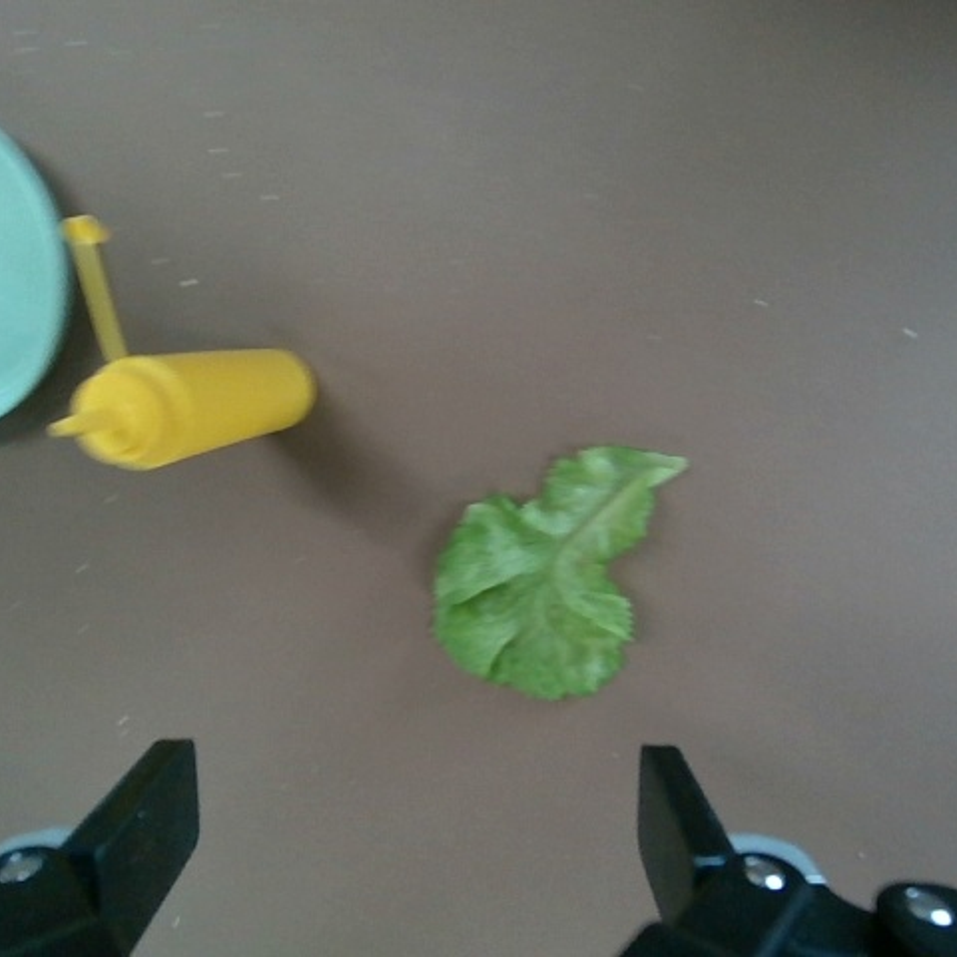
Question: After a quarter turn to the right, which edge would the yellow plastic squeeze bottle at (148, 409) be closer to, the top or bottom?
Answer: Top

Question: If the lettuce leaf switched sides relative to the gripper, would it end up on the camera's left?
Answer: Yes

Question: If you covered the half of the photo that does show the yellow plastic squeeze bottle at (148, 409), which half would stay visible, left or right?
Answer: Right

